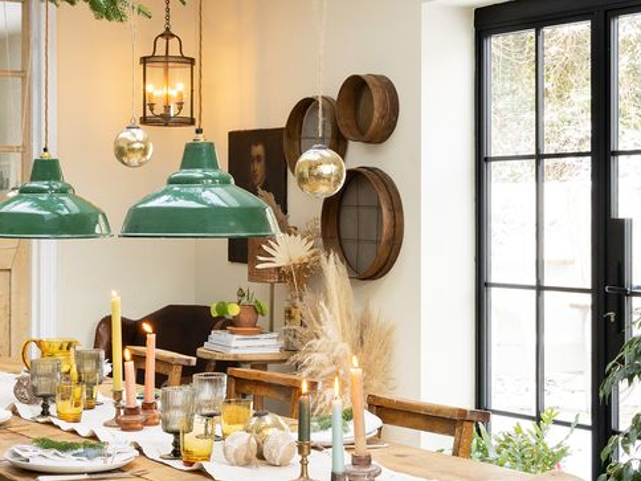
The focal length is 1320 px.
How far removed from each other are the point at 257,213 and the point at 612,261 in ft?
7.72

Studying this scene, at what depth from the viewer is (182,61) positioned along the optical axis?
22.0ft

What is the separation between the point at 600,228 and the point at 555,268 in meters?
0.32

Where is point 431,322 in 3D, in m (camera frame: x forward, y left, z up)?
(5.64, -0.48, -0.35)

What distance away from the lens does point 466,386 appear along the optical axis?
5763 millimetres

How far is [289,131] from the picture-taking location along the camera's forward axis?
6298mm

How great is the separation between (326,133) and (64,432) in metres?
2.66

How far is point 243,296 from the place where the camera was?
6.53 meters

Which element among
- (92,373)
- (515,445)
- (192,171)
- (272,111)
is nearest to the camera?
(192,171)

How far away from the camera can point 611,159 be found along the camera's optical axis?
201 inches

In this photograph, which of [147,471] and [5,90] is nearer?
[147,471]

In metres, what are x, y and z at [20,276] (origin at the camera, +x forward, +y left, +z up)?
(6.81, 1.54, -0.19)

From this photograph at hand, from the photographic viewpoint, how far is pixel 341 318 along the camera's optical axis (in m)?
5.75

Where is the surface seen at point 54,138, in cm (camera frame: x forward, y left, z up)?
(684, 137, 52)

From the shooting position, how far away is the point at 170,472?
317 cm

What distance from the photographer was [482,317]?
5.76 meters

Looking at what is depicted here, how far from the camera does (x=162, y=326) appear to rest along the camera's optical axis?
6.95 metres

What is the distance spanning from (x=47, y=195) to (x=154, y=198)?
0.62 meters

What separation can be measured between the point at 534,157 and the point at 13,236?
8.76 ft

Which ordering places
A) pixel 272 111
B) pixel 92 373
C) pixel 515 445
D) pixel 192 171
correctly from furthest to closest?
1. pixel 272 111
2. pixel 515 445
3. pixel 92 373
4. pixel 192 171

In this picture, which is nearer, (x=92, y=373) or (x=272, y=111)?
(x=92, y=373)

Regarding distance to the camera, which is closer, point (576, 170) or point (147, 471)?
point (147, 471)

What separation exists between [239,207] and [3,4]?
13.7ft
